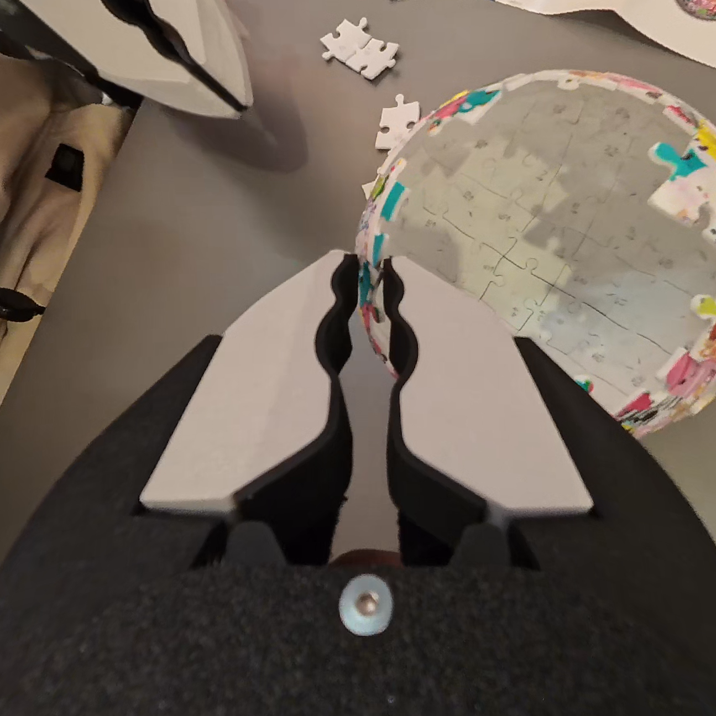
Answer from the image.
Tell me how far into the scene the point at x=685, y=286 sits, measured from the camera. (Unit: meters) I'd say 0.101 m.
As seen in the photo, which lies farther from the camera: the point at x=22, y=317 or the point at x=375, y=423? That would be the point at x=22, y=317.
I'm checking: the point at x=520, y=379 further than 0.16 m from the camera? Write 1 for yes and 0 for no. 0
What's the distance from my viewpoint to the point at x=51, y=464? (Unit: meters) I'd estimate 0.311 m.
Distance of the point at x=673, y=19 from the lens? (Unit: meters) Looks like 0.208 m.
